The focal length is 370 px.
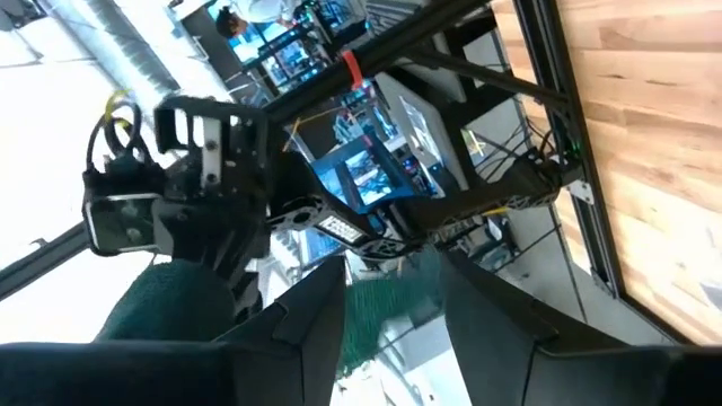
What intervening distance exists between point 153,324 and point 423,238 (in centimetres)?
44.1

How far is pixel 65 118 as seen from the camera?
119.18 inches

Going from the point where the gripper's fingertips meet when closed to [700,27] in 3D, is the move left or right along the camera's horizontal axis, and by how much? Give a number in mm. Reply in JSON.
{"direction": "right", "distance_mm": 337}

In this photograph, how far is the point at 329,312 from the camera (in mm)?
73

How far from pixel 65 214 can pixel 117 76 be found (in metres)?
1.932

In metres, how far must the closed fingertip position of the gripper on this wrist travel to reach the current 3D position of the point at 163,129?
0.161

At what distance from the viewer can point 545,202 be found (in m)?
0.691

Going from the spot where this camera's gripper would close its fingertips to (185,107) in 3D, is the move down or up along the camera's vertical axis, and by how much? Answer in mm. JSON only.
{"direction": "up", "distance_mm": 71}

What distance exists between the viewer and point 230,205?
0.217m

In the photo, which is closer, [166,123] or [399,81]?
[166,123]

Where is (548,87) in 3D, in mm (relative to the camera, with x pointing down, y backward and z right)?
(-208, -633, 323)

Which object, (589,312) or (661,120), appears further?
(589,312)

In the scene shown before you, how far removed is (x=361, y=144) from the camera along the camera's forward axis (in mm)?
1550

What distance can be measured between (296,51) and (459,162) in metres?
3.733

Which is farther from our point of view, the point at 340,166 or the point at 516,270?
the point at 516,270

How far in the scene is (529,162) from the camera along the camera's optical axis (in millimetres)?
708

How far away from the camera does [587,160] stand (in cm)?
66.2

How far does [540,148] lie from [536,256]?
11.475 feet

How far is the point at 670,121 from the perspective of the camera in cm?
46.8

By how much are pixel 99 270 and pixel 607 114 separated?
9.540 ft

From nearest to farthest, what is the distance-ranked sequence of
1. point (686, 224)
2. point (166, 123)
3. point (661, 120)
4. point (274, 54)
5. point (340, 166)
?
point (166, 123) < point (661, 120) < point (686, 224) < point (340, 166) < point (274, 54)

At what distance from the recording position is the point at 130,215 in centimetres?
23.8

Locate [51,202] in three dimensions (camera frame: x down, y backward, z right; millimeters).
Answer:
(-29, -2576, -2228)

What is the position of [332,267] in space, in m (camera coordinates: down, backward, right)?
(0.015, -0.090, -0.008)

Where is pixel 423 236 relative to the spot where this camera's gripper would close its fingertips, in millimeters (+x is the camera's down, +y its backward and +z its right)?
(26, -446, 81)

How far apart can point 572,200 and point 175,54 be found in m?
4.551

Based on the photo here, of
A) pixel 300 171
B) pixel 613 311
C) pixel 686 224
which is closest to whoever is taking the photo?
pixel 300 171
